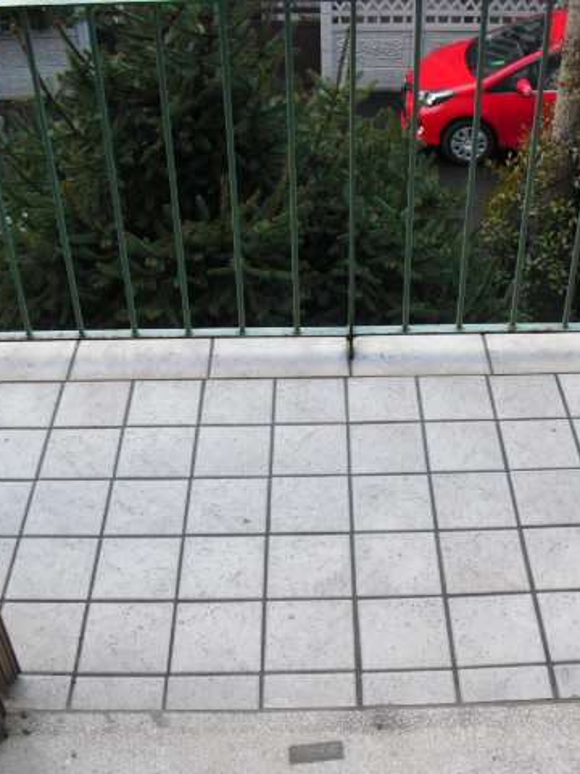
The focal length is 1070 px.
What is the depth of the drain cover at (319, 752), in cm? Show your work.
Edges: (287, 755), (344, 749)
Real size ≈ 9.5 cm
Size in the image = √((344 − 287)² + (755 − 749)²) = 57 px
Distance = focal length × real size ÷ size in the image = 1070 × 9.5 ÷ 57 = 178.3 cm
